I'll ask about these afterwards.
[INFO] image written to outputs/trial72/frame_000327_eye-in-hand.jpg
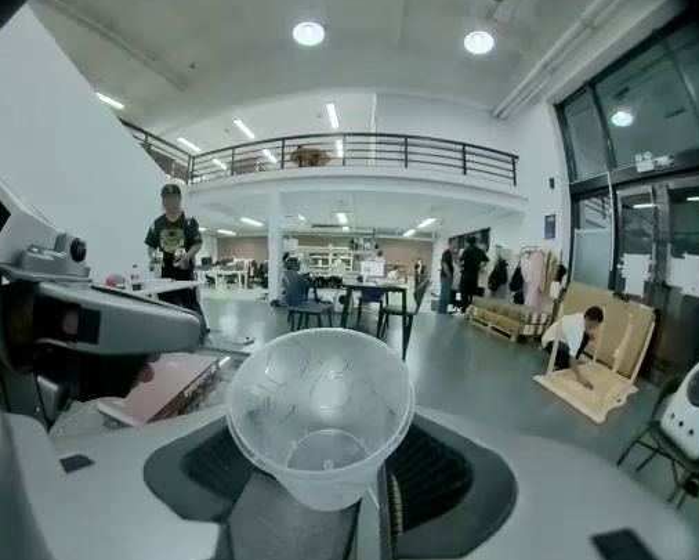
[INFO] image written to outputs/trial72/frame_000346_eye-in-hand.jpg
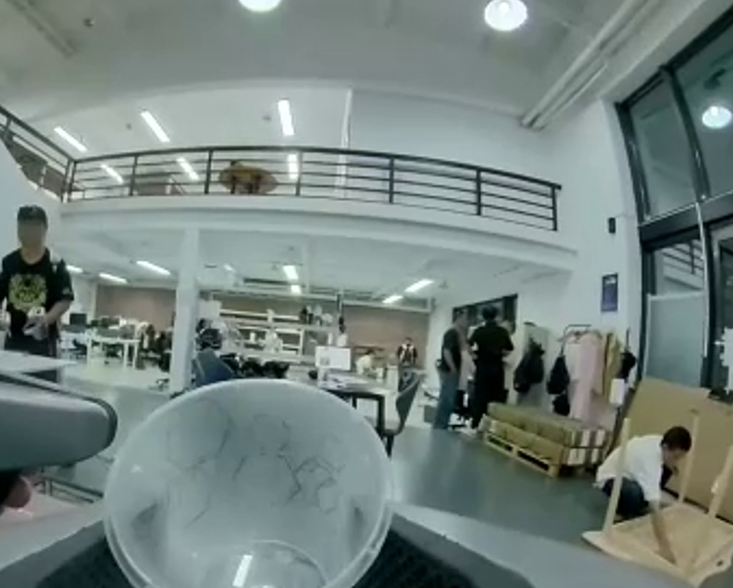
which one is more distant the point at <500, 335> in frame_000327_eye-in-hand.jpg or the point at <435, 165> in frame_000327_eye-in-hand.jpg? the point at <435, 165> in frame_000327_eye-in-hand.jpg
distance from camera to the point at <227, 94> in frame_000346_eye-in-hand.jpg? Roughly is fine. 5.4 m
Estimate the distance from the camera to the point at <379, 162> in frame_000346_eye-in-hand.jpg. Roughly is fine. 4.8 m
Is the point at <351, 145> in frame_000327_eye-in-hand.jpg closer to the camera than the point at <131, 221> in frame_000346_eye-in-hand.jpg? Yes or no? no
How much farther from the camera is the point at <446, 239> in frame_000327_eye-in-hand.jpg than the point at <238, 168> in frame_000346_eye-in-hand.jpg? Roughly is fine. 2.9 m
